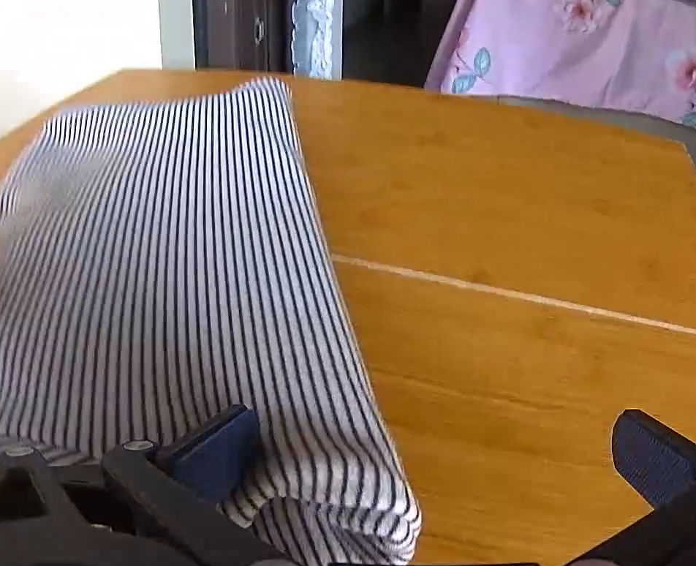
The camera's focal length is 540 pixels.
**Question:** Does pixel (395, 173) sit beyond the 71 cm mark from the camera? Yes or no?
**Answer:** No.

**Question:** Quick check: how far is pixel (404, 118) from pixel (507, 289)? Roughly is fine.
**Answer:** That's roughly 22 cm.

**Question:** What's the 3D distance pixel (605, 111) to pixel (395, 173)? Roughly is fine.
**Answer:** Approximately 105 cm.

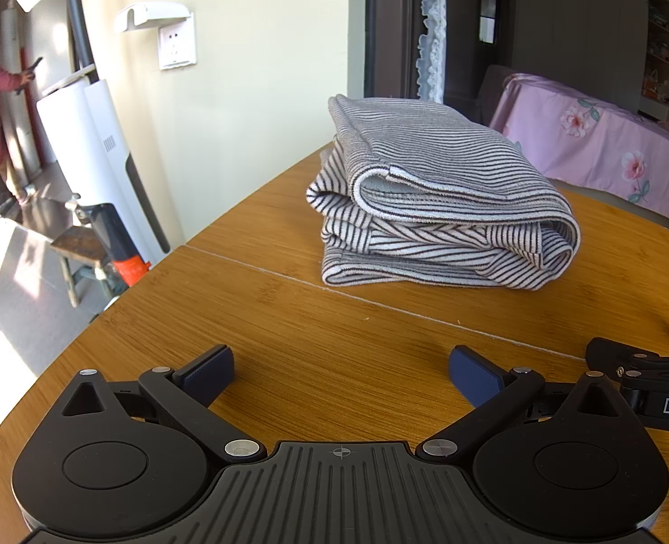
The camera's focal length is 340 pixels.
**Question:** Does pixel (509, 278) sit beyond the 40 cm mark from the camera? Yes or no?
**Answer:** No.

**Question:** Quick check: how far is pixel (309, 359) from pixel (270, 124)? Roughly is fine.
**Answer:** That's roughly 50 cm.

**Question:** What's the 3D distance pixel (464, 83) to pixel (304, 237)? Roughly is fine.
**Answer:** Approximately 394 cm.

